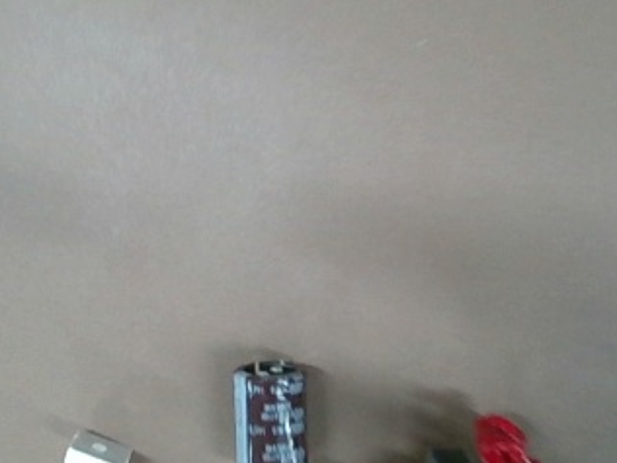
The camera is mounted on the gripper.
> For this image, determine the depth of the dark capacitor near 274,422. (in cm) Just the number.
30.3
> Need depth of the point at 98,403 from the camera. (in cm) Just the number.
33.5
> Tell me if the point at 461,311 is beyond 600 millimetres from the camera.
no
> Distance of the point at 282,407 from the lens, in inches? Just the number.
12.0
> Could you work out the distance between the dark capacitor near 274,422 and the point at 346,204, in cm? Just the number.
9.4
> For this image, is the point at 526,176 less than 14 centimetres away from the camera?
no
